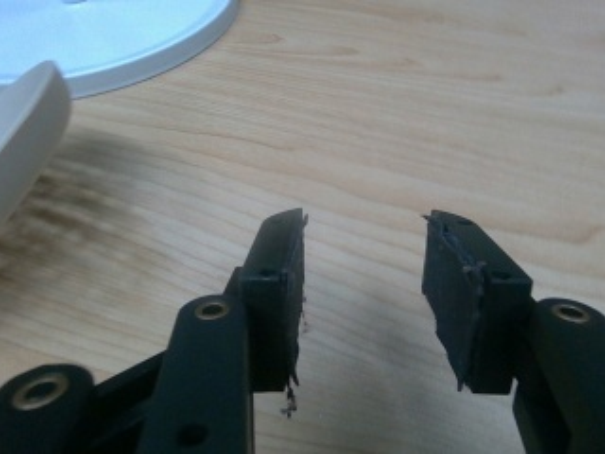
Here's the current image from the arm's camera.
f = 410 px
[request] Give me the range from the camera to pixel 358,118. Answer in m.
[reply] Its depth is about 0.208 metres.
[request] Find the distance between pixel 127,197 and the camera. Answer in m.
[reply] Roughly 0.181 metres.
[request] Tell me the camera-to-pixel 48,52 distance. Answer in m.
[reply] Its depth is about 0.243 metres.
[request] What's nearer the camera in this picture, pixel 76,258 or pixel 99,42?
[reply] That would be pixel 76,258.
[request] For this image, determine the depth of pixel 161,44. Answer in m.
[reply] 0.238 metres.
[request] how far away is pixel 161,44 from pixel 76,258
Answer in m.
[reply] Just about 0.139 metres.
